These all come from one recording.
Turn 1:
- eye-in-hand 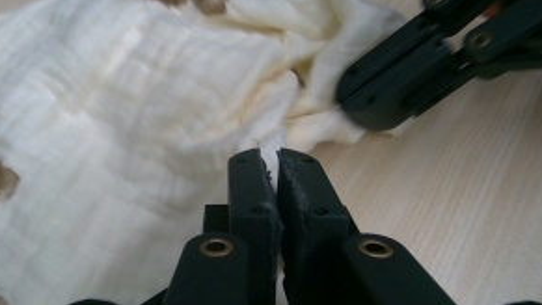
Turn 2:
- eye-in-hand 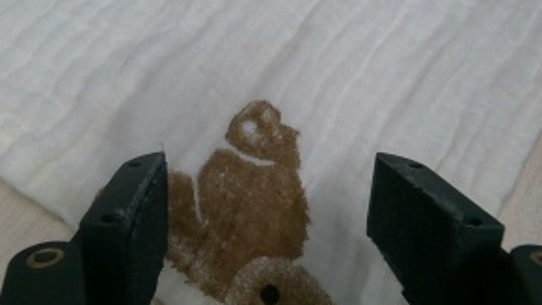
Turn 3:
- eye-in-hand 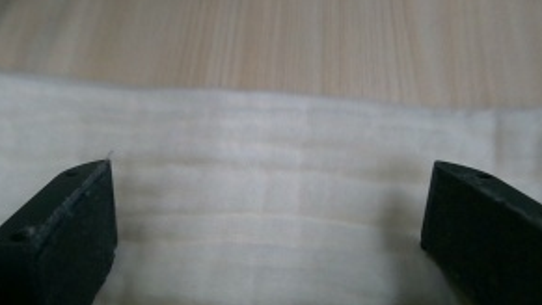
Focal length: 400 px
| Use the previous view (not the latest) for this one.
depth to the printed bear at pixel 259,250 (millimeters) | 112 |
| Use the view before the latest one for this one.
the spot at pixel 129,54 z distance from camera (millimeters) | 134 |
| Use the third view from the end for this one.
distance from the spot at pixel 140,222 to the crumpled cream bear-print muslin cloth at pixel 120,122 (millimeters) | 43 |
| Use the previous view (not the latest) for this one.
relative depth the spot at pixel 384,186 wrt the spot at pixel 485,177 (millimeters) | -39 |
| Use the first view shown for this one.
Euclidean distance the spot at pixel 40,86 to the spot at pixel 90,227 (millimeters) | 73 |
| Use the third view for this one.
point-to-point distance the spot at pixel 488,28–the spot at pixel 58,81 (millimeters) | 152 |
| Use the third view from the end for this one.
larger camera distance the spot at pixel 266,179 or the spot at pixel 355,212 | spot at pixel 355,212 |
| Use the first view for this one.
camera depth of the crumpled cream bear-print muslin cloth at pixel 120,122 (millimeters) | 160 |
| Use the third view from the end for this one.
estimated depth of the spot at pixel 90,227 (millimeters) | 141 |
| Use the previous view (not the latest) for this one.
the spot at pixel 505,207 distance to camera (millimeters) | 128 |
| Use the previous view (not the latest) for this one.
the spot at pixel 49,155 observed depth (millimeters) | 115 |
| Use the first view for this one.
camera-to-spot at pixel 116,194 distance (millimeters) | 149 |
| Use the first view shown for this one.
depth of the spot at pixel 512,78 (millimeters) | 228 |
